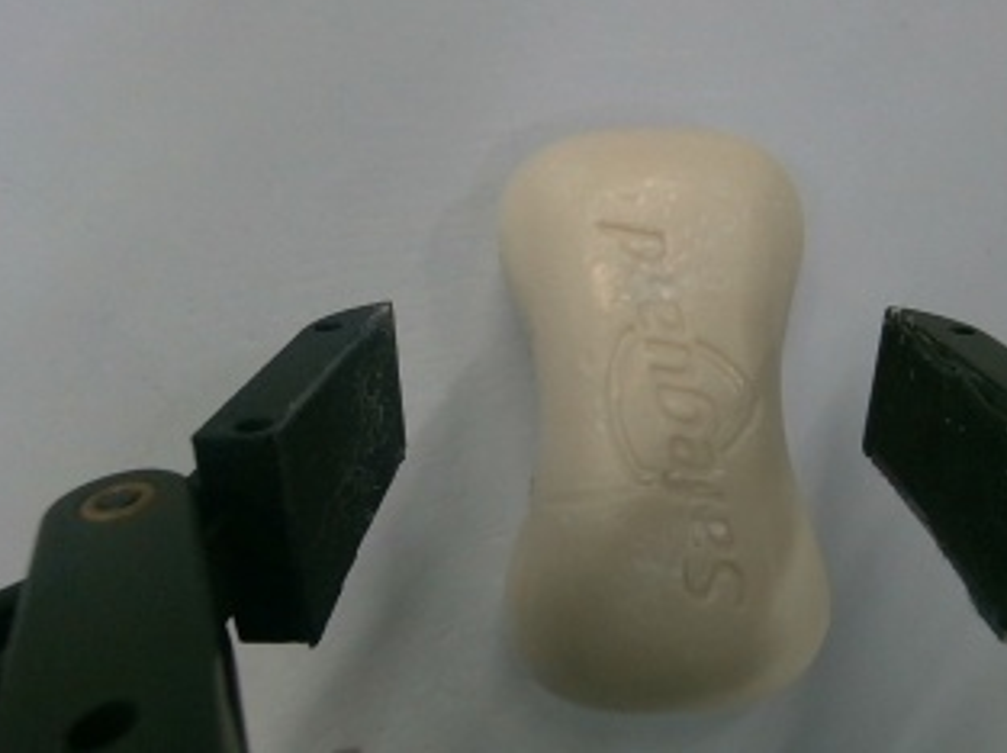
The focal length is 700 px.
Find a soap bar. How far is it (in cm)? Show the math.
Pixel: (664, 577)
Edges: (660, 129), (671, 708)
Apparent size = sqrt((671 - 660)^2 + (708 - 129)^2) = 579 px
True size: about 8.9 cm
Depth = focal length * true size / apparent size = 700 * 8.9 / 579 = 10.8 cm
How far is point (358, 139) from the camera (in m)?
0.138
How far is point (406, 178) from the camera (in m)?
0.138
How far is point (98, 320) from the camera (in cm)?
13.2
